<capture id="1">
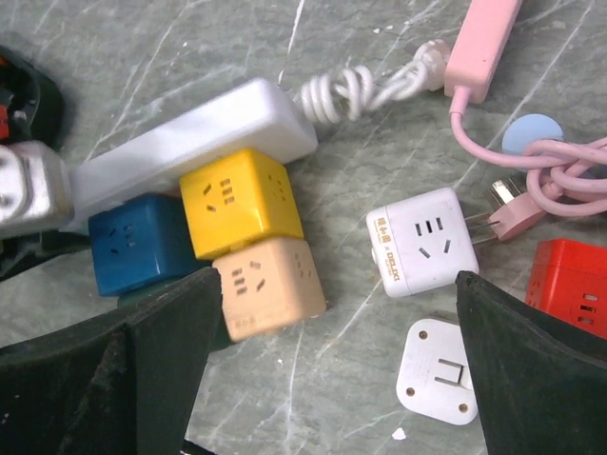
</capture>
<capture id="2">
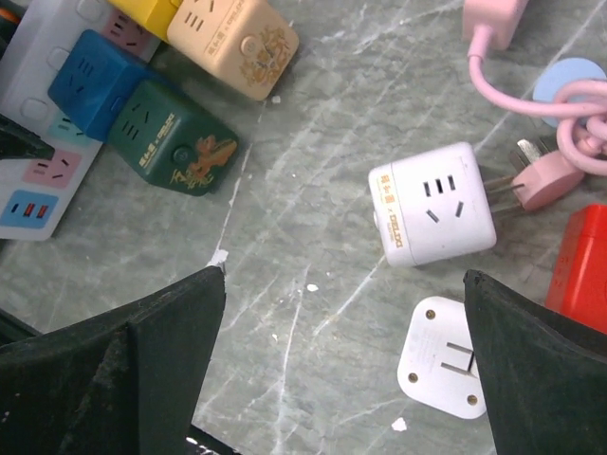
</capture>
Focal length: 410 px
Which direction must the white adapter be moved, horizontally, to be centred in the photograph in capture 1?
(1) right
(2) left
2
